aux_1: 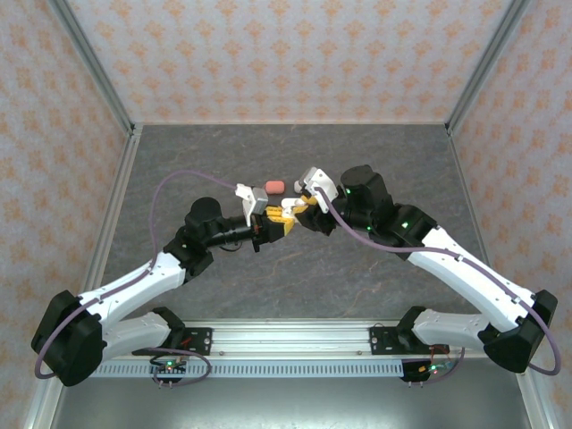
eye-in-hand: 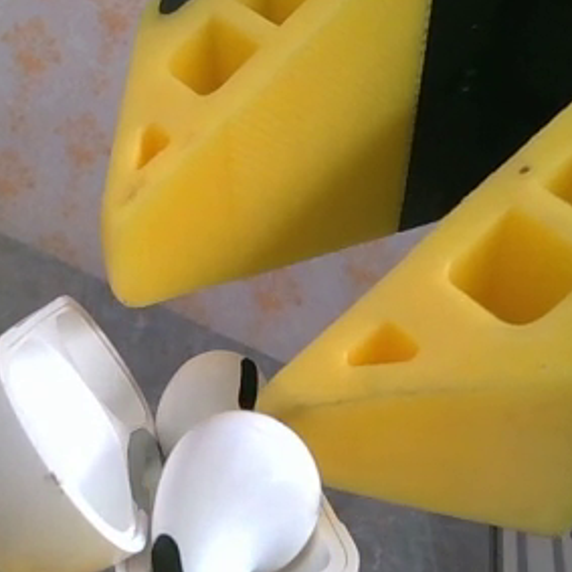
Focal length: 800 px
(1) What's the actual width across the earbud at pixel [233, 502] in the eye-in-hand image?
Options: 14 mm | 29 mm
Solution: 14 mm
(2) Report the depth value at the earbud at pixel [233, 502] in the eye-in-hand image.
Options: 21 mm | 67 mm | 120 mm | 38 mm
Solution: 67 mm
